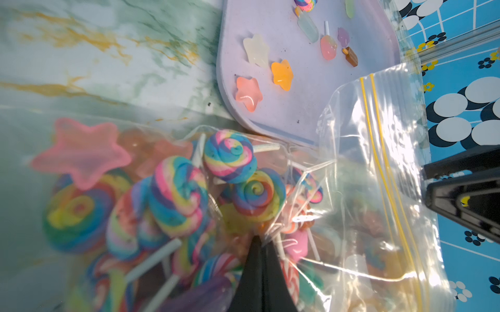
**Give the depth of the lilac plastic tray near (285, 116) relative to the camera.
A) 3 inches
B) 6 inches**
B

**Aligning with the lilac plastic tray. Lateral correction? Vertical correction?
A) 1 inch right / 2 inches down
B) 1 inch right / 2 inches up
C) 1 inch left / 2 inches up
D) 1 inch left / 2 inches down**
B

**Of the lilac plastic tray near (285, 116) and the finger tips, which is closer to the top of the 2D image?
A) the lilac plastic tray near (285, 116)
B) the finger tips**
A

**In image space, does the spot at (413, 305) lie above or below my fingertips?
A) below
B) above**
A

